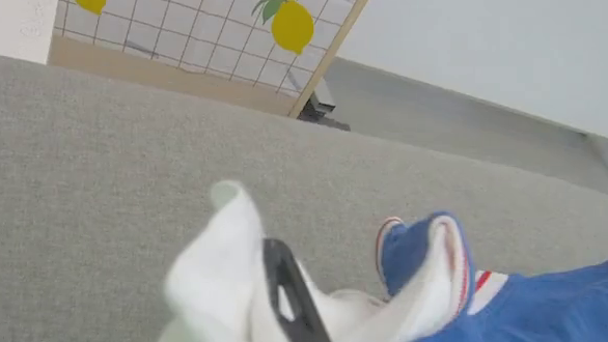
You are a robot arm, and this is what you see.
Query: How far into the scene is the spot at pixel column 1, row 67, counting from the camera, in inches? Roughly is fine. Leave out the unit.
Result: 12
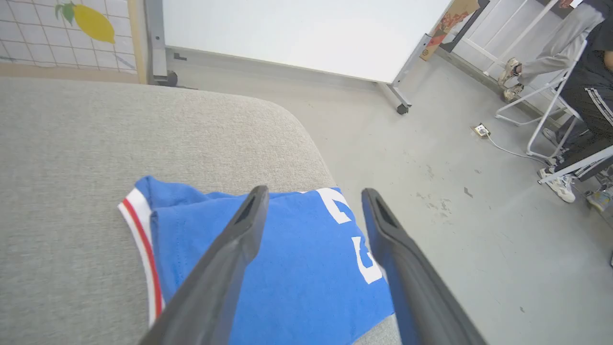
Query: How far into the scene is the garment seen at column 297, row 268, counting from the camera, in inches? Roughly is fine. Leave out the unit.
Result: 8
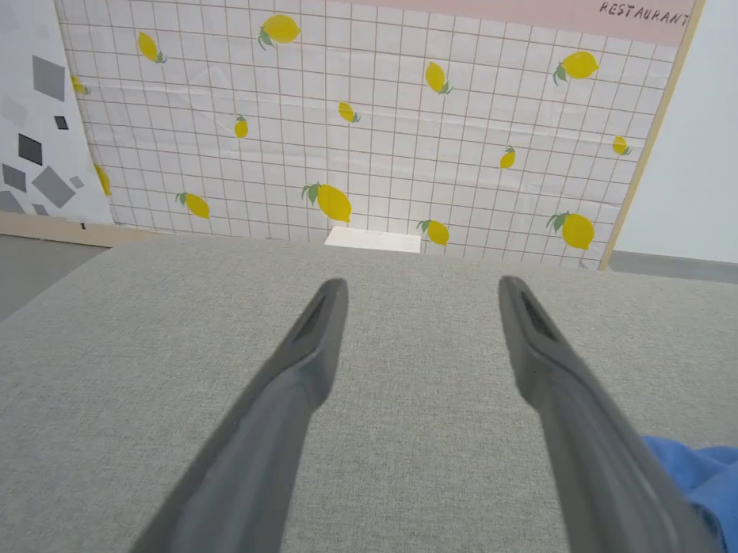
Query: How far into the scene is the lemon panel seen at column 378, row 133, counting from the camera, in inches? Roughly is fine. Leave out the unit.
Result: 33
